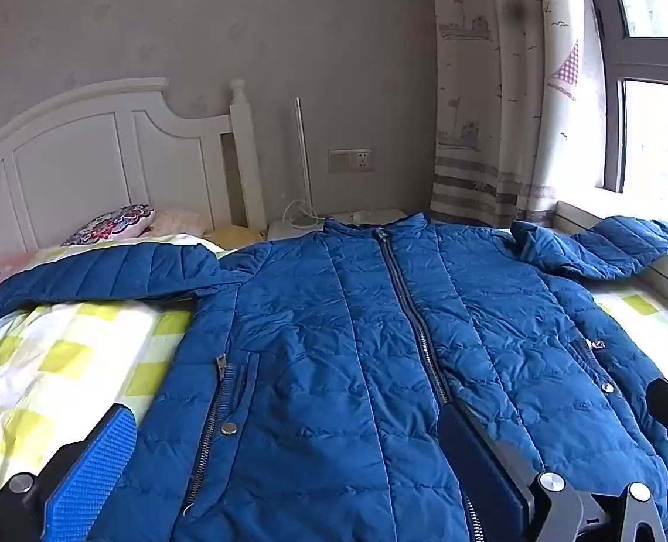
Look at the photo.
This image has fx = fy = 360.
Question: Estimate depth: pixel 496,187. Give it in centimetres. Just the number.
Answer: 94

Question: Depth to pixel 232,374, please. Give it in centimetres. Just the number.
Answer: 33

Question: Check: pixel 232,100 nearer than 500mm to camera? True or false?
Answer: false

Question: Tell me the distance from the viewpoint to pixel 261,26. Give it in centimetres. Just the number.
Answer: 109

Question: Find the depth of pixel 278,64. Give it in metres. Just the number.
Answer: 1.16

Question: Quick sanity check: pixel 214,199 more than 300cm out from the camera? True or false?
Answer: false

